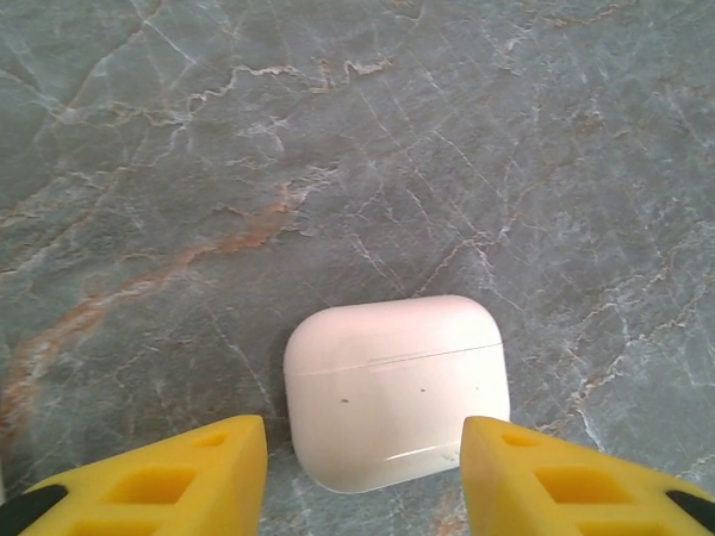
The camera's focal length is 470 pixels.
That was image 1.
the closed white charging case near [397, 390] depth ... 11 centimetres
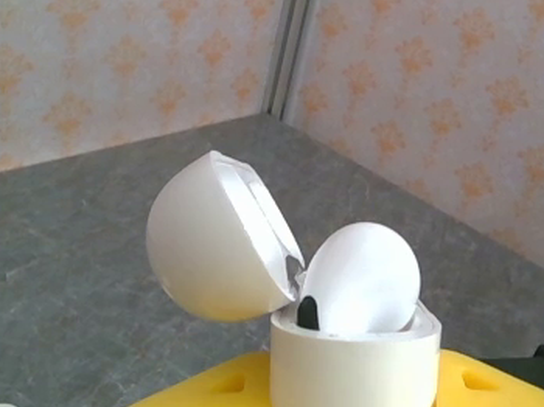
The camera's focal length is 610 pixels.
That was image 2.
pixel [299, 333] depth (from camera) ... 7 centimetres
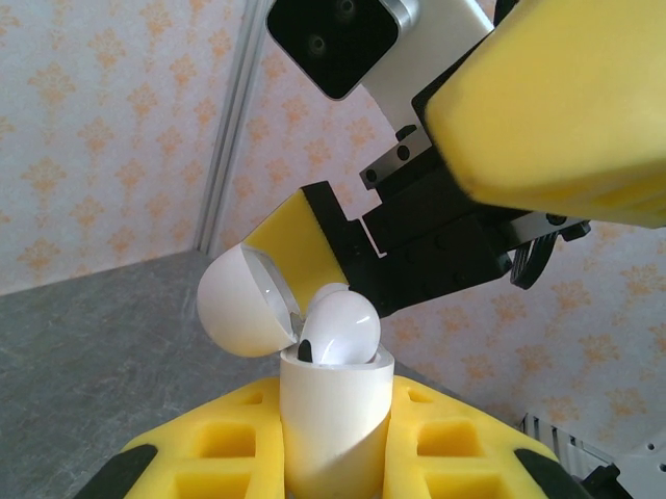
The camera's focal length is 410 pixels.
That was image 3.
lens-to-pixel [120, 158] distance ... 66 centimetres
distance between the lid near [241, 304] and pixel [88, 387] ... 49 centimetres
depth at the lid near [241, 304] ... 7 centimetres
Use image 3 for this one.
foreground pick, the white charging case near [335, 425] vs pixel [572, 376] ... the white charging case near [335, 425]
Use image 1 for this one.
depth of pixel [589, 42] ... 19 centimetres
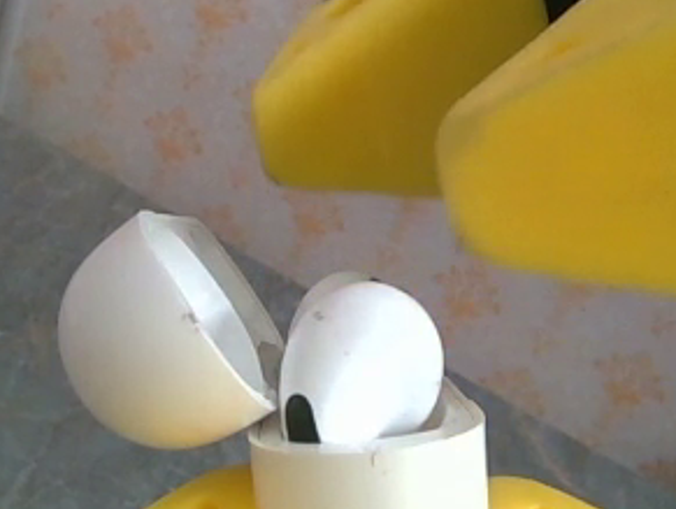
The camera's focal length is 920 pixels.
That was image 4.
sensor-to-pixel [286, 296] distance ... 70 centimetres
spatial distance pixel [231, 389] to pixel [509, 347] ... 68 centimetres
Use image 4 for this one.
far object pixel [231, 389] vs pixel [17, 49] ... pixel [17, 49]
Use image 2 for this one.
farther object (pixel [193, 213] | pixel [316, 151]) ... pixel [316, 151]
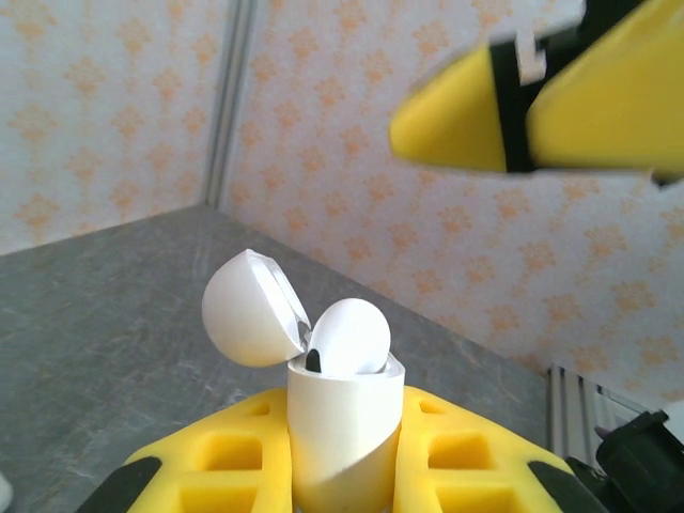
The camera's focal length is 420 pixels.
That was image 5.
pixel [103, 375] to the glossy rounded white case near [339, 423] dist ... 44 centimetres
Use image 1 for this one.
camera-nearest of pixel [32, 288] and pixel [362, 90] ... pixel [32, 288]
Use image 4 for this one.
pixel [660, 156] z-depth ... 8 centimetres
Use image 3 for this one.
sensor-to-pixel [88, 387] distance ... 46 centimetres
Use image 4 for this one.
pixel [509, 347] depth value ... 73 centimetres
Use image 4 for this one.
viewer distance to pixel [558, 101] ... 8 centimetres
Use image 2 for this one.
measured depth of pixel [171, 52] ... 78 centimetres
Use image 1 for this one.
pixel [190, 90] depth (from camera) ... 13 centimetres
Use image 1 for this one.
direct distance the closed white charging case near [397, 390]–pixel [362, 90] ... 9 centimetres
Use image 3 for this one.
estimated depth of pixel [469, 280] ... 15 centimetres
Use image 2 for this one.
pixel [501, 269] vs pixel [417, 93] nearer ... pixel [501, 269]
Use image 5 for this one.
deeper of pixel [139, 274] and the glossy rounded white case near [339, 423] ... pixel [139, 274]
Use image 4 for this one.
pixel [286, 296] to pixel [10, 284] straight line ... 20 centimetres
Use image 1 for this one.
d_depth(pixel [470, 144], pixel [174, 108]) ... 3 centimetres
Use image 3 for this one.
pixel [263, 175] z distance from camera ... 84 centimetres
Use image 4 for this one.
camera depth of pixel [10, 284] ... 59 centimetres
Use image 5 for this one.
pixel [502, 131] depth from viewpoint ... 19 centimetres
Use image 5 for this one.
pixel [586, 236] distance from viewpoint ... 62 centimetres
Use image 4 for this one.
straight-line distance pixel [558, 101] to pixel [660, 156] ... 1 centimetre
